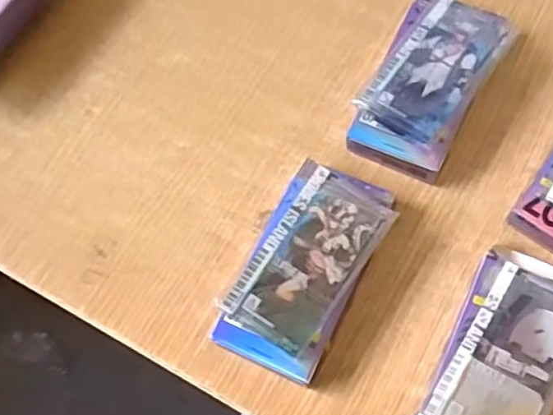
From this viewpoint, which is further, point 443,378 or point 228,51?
point 228,51

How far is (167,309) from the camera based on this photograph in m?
0.381

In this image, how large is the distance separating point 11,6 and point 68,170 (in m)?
0.111

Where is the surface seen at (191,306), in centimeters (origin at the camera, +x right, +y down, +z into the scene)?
(-5.1, 6.1, 38.1)

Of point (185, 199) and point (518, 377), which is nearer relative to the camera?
point (518, 377)

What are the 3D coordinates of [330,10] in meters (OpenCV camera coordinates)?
(0.039, -0.136, 0.459)

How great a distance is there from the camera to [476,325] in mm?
334

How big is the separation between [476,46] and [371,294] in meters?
0.169

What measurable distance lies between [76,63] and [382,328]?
27.5 cm

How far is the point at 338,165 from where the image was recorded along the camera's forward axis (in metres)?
0.414

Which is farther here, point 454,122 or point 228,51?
point 228,51

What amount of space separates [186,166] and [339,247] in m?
0.122

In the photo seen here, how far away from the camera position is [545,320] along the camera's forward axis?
33.1 cm

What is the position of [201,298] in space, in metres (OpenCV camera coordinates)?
(-0.045, 0.056, 0.383)

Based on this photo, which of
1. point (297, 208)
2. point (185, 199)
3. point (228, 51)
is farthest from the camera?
point (228, 51)

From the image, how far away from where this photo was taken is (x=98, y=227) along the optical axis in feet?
1.330

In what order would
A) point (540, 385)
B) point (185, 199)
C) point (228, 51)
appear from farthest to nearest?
1. point (228, 51)
2. point (185, 199)
3. point (540, 385)

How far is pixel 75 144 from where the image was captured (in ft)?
1.412

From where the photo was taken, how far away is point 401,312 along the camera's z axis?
0.371 meters

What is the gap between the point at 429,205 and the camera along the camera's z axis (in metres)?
0.397

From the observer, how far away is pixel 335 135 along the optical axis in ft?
1.385

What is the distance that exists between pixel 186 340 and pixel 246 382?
4.4 centimetres

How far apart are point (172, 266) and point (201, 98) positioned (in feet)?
0.392
